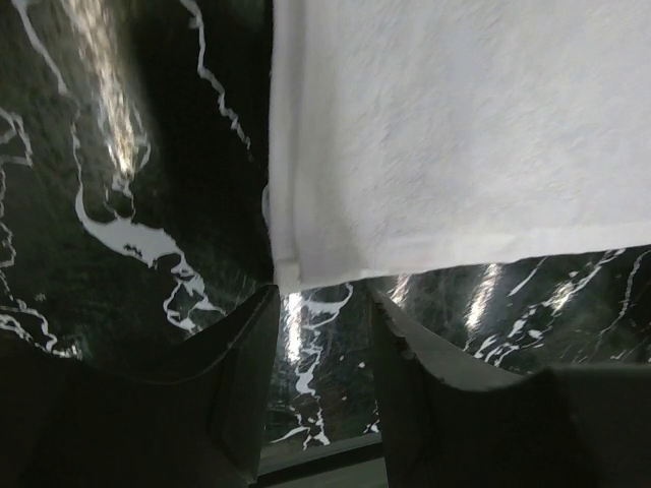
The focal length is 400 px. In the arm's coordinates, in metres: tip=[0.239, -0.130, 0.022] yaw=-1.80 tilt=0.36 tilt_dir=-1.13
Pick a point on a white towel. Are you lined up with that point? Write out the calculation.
White towel: pixel (451, 132)
Going straight down, the gripper lands at: (315, 282)
Error right in the image ≈ 0.045 m
Error up in the image ≈ 0.058 m
Image right, in the arm's axes = (cos(yaw), sin(yaw)) = (cos(-1.80), sin(-1.80)) = (-0.227, -0.974)
Image up, in the arm's axes = (-sin(yaw), cos(yaw)) = (0.974, -0.227)
Move = error right · image right + error up · image up = 0.045 · (-0.227, -0.974) + 0.058 · (0.974, -0.227) = (0.046, -0.057) m
New position = tip + move = (0.239, -0.130) + (0.046, -0.057) = (0.285, -0.187) m
Distance to move = √(0.046² + (-0.057)²) = 0.073 m
Lined up (within 0.02 m)? 0.073 ≥ 0.02, so no
